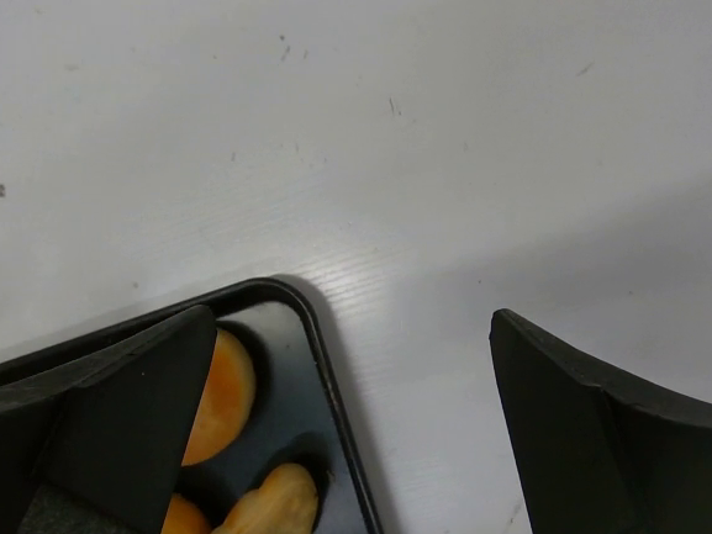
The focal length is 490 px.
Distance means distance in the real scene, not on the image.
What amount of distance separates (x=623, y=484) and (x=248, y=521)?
27.2 centimetres

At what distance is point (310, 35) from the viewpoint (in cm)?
33.0

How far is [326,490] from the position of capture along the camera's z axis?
0.326 meters

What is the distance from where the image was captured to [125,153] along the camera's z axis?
0.357 m

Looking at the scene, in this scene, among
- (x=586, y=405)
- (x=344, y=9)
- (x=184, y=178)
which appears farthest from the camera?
(x=184, y=178)

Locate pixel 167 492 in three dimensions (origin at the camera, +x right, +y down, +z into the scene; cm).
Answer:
(-4.7, 5.6, 12.1)

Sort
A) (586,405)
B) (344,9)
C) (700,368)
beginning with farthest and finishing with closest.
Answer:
1. (344,9)
2. (700,368)
3. (586,405)

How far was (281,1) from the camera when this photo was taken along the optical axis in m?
0.334

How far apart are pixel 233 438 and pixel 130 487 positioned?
22.7 cm

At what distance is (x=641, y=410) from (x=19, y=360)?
0.405 metres

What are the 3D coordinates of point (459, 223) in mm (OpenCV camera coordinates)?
(67, -28, 311)

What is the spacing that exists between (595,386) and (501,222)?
233mm

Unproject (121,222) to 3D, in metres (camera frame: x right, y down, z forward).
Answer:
(-0.172, -0.033, 0.357)

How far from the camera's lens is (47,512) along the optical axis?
0.255 ft

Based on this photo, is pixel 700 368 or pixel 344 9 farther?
pixel 344 9

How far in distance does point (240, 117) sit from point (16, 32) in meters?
0.201

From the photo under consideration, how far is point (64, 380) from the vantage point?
0.090 meters

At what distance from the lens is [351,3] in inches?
12.78

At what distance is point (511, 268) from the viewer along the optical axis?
1.000 ft

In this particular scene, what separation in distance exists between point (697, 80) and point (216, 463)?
1.308 feet

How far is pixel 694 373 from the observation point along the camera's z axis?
28.4 cm

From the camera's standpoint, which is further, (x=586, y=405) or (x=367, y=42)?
(x=367, y=42)
